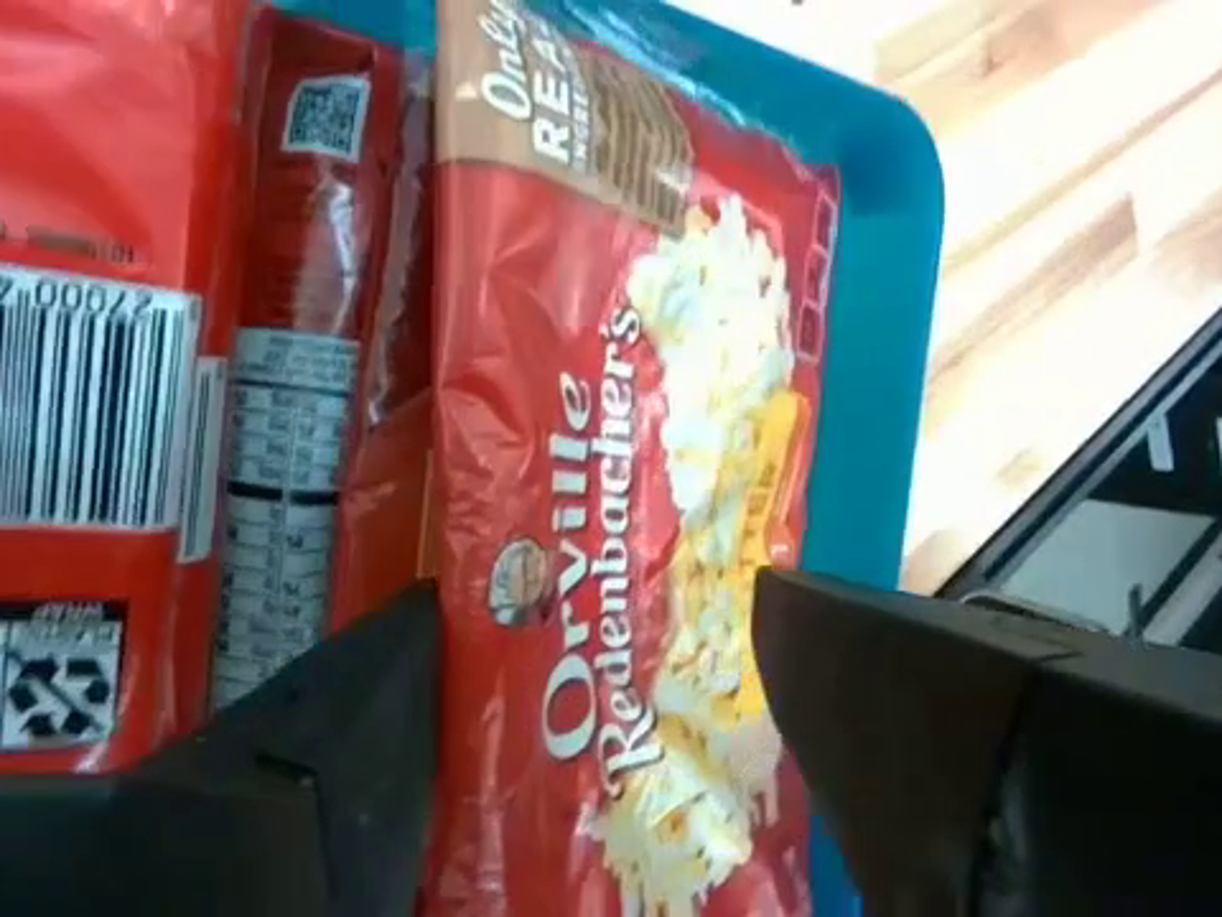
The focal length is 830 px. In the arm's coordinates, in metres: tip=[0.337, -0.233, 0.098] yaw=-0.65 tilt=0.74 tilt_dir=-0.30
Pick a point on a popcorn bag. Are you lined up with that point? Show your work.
Popcorn bag: at (632, 485)
Going straight down, the gripper lands at: (600, 610)
Gap right in the picture ≈ 0.005 m
Gap up in the picture ≈ 0.016 m
Picture right, in the arm's axes = (cos(yaw), sin(yaw)) = (cos(-0.65), sin(-0.65)) = (0.796, -0.605)
Picture up, in the arm's axes = (-sin(yaw), cos(yaw)) = (0.605, 0.796)
Move = gap right * picture right + gap up * picture up = 0.005 * (0.796, -0.605) + 0.016 * (0.605, 0.796) = (0.014, 0.010) m
Target = tip + move = (0.337, -0.233) + (0.014, 0.010) = (0.351, -0.223) m
Length of the move = sqrt(0.014^2 + 0.010^2) = 0.017 m
Lined up (within 0.02 m)? 0.017 < 0.02, so yes
